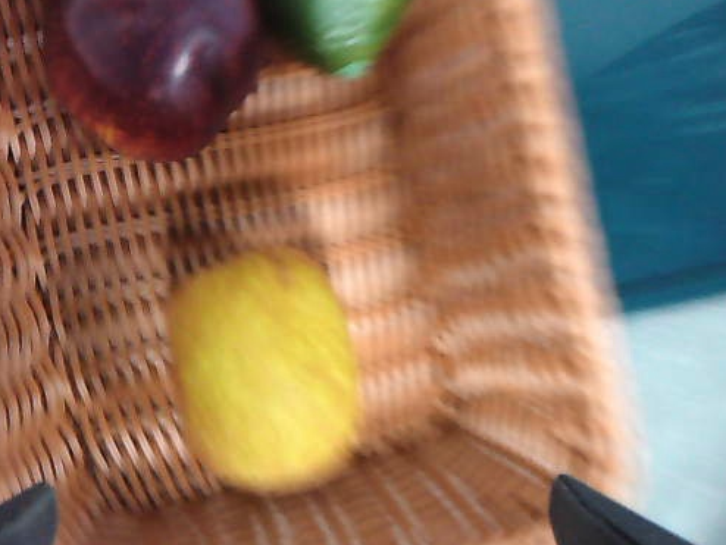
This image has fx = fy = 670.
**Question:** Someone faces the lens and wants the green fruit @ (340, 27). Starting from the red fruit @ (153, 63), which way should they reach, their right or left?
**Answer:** Left.

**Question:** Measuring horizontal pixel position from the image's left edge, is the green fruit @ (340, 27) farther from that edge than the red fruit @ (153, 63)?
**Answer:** Yes.

